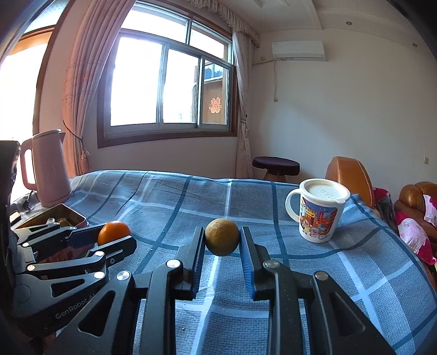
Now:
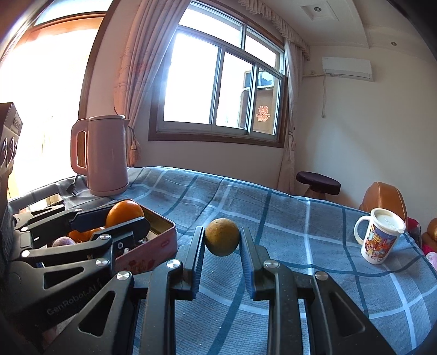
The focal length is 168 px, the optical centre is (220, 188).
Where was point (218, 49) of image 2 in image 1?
[162, 47]
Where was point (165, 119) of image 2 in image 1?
[112, 124]
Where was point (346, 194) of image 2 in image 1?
[306, 172]
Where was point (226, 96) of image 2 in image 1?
[171, 93]
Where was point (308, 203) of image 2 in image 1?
[229, 184]
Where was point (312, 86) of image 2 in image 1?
[263, 72]
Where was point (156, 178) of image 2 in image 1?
[92, 182]
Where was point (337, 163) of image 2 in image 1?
[295, 144]
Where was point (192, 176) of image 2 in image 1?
[120, 175]
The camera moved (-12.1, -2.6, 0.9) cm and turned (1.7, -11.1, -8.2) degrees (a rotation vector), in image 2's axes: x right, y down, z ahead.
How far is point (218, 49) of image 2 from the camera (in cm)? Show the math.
Same point in image 1: (162, 47)
Lens distortion: too large to triangulate
Estimated depth ≈ 125.0 cm
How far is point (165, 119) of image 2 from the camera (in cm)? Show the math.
Same point in image 1: (112, 124)
Lens distortion: too large to triangulate
Estimated depth ≈ 124.2 cm
